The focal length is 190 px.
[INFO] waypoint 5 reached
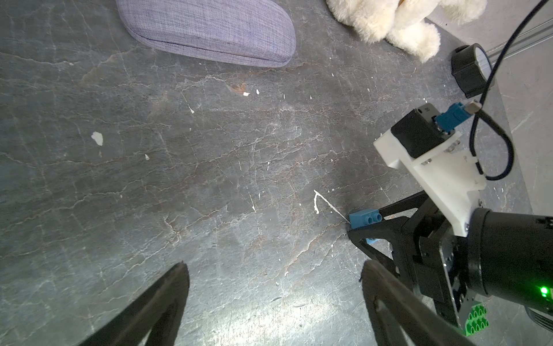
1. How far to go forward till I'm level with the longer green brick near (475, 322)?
0.092 m
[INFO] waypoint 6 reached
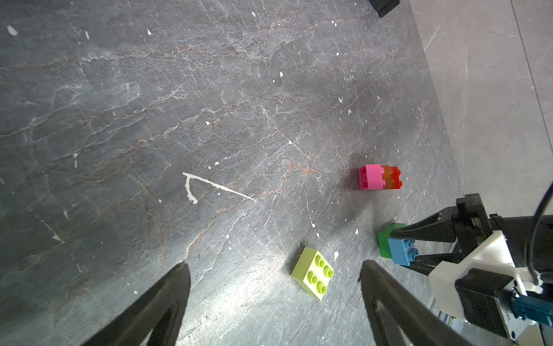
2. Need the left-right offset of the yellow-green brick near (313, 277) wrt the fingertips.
right by 0.037 m
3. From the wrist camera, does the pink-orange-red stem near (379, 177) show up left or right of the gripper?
right
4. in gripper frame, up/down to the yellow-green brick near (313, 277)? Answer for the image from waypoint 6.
down by 0.087 m
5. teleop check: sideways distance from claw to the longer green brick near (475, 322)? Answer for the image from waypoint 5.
right by 0.291 m
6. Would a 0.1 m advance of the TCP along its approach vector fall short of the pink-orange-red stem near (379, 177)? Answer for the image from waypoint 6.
yes
